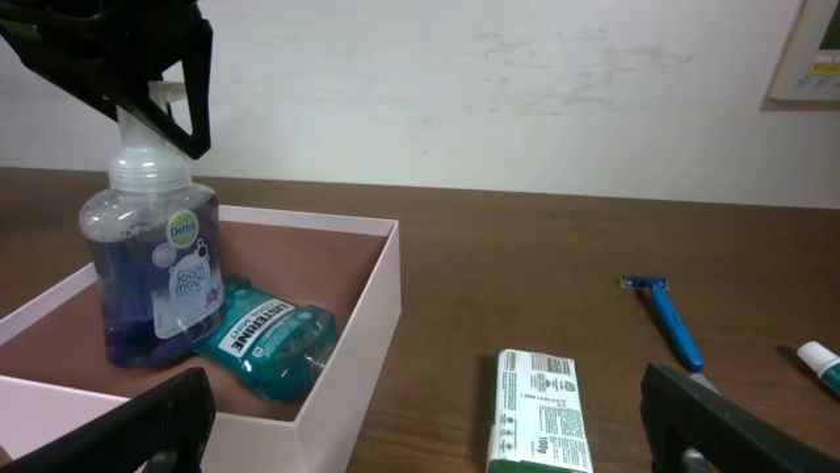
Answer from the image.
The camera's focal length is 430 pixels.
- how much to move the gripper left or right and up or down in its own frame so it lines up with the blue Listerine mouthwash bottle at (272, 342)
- left 10.2 centimeters / down 12.0 centimeters
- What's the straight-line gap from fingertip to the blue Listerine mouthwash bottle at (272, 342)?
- 23.0 centimeters
